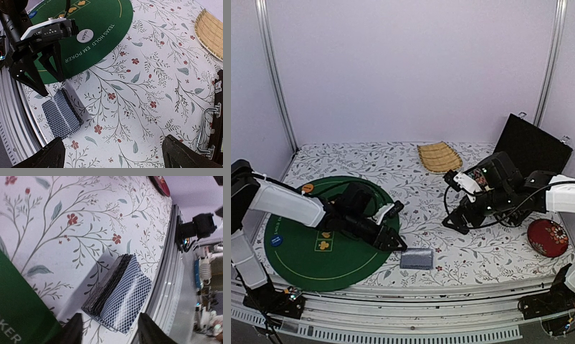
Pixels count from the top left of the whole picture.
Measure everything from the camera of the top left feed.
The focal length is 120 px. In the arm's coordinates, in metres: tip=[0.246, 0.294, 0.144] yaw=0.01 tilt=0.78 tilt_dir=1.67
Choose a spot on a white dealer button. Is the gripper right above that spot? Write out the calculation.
White dealer button: pixel (85, 35)
Going straight down, the gripper lands at: (119, 132)
Gap right in the image ~ -0.083 m
Gap up in the image ~ 0.241 m
Image right, in the arm's axes = (cos(yaw), sin(yaw)) = (cos(0.01), sin(0.01)) = (1.000, 0.010)
Image up, in the arm's axes = (-sin(yaw), cos(yaw)) = (-0.010, 1.000)
Move = gap right * image right + gap up * image up = -0.083 * (1.000, 0.010) + 0.241 * (-0.010, 1.000) = (-0.085, 0.240) m
New position = tip + move = (0.246, 0.294) + (-0.085, 0.240) = (0.161, 0.534) m
Length of the move = sqrt((-0.085)**2 + 0.240**2) = 0.255 m
Lined up (within 0.02 m)? 0.255 >= 0.02, so no
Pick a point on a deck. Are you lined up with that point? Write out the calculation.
Deck: pixel (61, 113)
Going straight down, the gripper lands at: (119, 132)
Gap right in the image ~ -0.112 m
Gap up in the image ~ 0.035 m
Image right, in the arm's axes = (cos(yaw), sin(yaw)) = (cos(0.01), sin(0.01)) = (1.000, 0.010)
Image up, in the arm's axes = (-sin(yaw), cos(yaw)) = (-0.010, 1.000)
Move = gap right * image right + gap up * image up = -0.112 * (1.000, 0.010) + 0.035 * (-0.010, 1.000) = (-0.112, 0.034) m
New position = tip + move = (0.246, 0.294) + (-0.112, 0.034) = (0.134, 0.328) m
Length of the move = sqrt((-0.112)**2 + 0.034**2) = 0.117 m
Lined up (within 0.02 m)? 0.117 >= 0.02, so no
